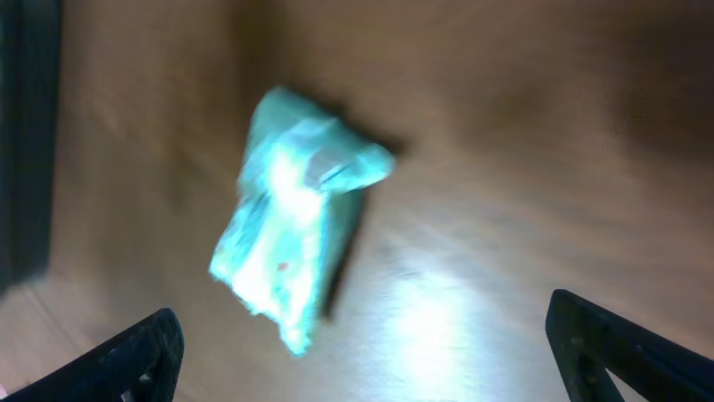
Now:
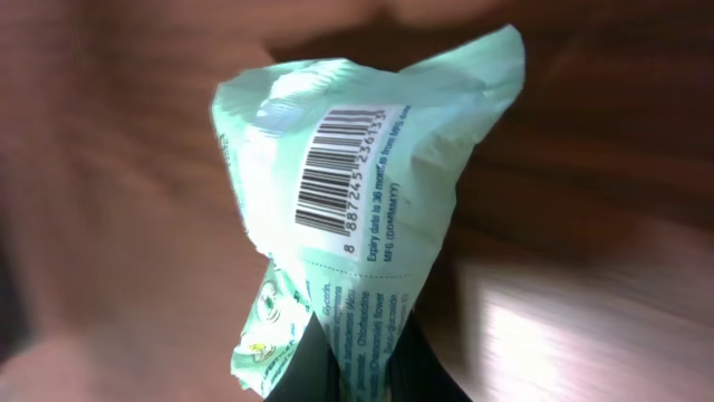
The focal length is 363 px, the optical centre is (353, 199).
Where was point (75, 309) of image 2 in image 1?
[119, 263]
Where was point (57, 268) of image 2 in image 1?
[116, 225]
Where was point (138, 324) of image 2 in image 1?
[191, 293]
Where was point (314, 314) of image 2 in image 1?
moved
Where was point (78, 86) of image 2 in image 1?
[217, 104]
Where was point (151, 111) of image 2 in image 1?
hidden
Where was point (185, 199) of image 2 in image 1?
hidden
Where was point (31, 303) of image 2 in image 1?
[65, 244]
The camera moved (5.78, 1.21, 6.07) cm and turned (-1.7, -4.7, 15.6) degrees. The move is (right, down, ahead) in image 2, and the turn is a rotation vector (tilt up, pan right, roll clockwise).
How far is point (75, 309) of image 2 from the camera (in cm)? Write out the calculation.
Same point in image 1: (119, 263)
Lens distortion: small
With the camera's turn undone = (119, 263) rotated by (1.7, 4.7, -15.6) degrees = (183, 303)
Disparity in x = 183 - 75 = 108 px
Pixels from centre = 183 - 353 = -170 px
Depth = (focal length × move right - pixels from centre × move ahead) / disparity = (363 × 5.78 - (-170) × 6.07) / 108 = (2098.14 - (-1031.9)) / 108 = 3130.04 / 108 = 29.0 cm
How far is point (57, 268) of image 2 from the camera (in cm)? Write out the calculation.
Same point in image 1: (116, 225)
Lens distortion: small
With the camera's turn undone = (116, 225) rotated by (1.7, 4.7, -15.6) degrees = (170, 269)
Disparity in x = 170 - 57 = 113 px
Pixels from centre = 170 - 353 = -183 px
Depth = (focal length × move right - pixels from centre × move ahead) / disparity = (363 × 5.78 - (-183) × 6.07) / 113 = (2098.14 - (-1110.81)) / 113 = 3208.95 / 113 = 28.4 cm
